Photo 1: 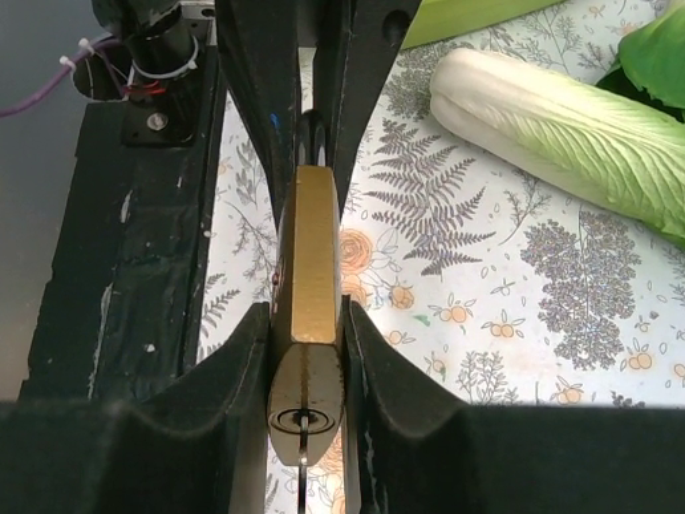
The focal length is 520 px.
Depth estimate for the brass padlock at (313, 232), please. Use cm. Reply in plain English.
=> Depth: 11.0 cm.
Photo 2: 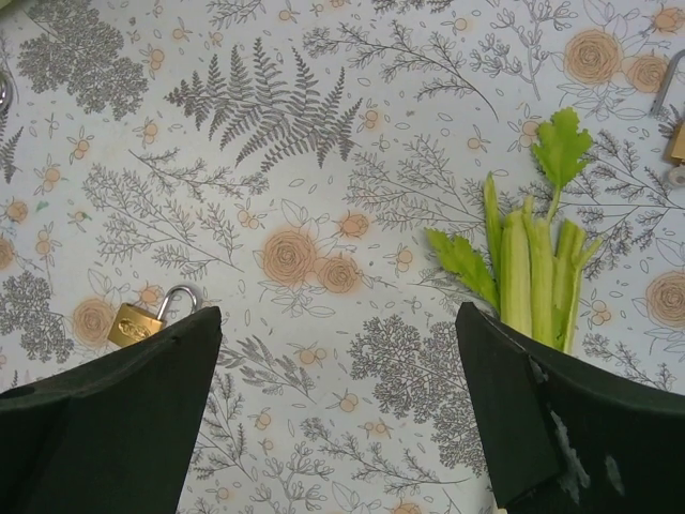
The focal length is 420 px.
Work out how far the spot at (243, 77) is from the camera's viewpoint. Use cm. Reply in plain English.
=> Somewhere near 32.9 cm.
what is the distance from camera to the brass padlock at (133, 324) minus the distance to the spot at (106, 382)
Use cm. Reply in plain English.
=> About 24.6 cm further away.
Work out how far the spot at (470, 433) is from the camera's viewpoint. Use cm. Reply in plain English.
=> Somewhere near 30.9 cm.
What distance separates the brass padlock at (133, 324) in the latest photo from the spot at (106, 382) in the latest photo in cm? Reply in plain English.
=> approx 27.3 cm
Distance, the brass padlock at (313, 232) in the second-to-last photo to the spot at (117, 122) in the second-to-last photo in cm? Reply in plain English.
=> I get 44.3 cm.
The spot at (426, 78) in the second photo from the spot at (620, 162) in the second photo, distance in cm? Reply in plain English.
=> Roughly 15.1 cm.
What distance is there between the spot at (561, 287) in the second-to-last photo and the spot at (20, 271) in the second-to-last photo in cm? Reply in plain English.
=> Somewhere around 43.6 cm.
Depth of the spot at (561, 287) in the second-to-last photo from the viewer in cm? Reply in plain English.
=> Maybe 40.7 cm.
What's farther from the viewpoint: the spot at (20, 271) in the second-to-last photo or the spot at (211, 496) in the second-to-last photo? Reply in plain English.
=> the spot at (20, 271) in the second-to-last photo
